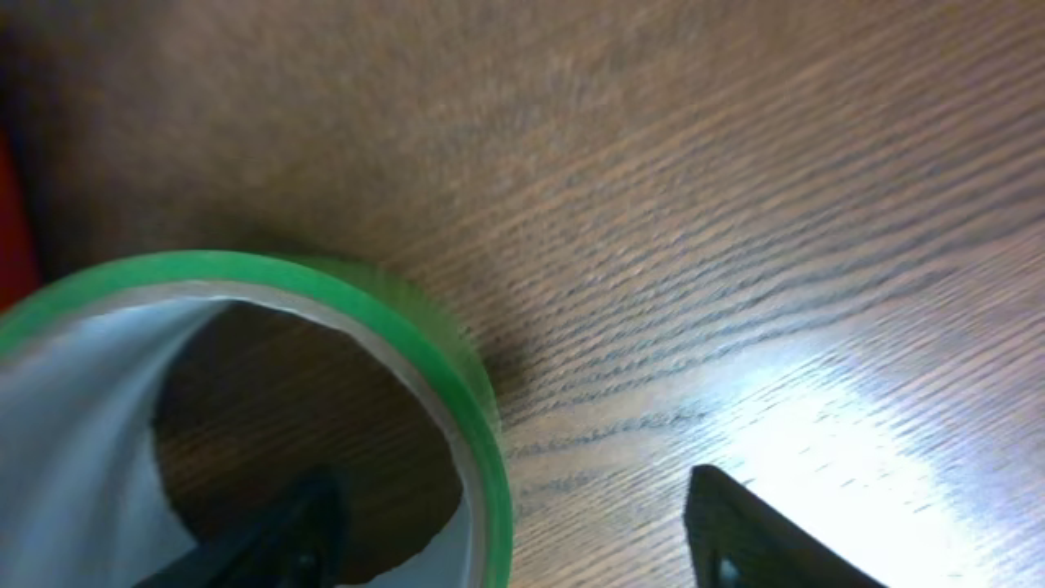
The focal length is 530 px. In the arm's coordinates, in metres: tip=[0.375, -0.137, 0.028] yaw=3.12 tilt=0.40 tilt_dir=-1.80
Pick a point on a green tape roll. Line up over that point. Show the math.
Green tape roll: at (95, 335)
Where the gripper would land: (516, 486)
Error right in the picture ≈ -0.067 m
Error up in the picture ≈ 0.029 m
Picture right, in the arm's axes = (cos(yaw), sin(yaw)) = (cos(3.12), sin(3.12)) = (-1.000, 0.022)
Picture up, in the arm's axes = (-sin(yaw), cos(yaw)) = (-0.022, -1.000)
Move = error right · picture right + error up · picture up = -0.067 · (-1.000, 0.022) + 0.029 · (-0.022, -1.000) = (0.066, -0.030) m
New position = tip + move = (0.375, -0.137) + (0.066, -0.030) = (0.441, -0.167) m
Length of the move = √(0.066² + (-0.030)²) = 0.072 m
Already lined up (within 0.02 m)? 0.072 ≥ 0.02, so no
